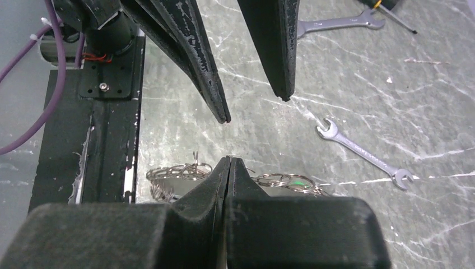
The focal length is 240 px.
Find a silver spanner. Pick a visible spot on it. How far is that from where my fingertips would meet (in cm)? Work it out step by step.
Where the fingertips would meet: at (232, 164), depth: about 14.9 cm
Silver spanner: at (332, 134), depth: about 38.5 cm
Forward = object depth - fingertip depth = 38.5 - 14.9 = 23.6 cm
Right of the fingertips: about 15.0 cm
Down from the fingertips: about -1.7 cm
Distance = sqrt(forward^2 + right^2 + down^2) = sqrt(23.6^2 + 15.0^2 + (-1.7)^2) = 28.0 cm
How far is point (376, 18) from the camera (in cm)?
49.0
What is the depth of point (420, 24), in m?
0.51
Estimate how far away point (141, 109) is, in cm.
35.8
